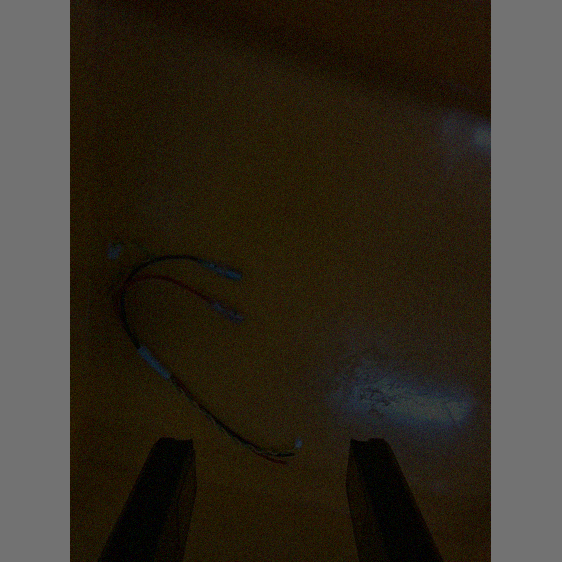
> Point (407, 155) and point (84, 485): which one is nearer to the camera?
Point (407, 155) is closer.
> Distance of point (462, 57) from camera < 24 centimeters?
Yes.
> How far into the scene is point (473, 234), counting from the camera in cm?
Maybe 15.5 centimeters.
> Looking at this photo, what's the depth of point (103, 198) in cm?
About 15.6 centimeters.
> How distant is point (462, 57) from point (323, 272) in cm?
I'd say 9.9 centimeters.
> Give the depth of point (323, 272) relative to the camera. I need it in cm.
Approximately 16.7 centimeters.
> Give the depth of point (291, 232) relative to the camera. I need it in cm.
That's 15.9 centimeters.
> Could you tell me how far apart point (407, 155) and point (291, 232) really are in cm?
~5.8 centimeters
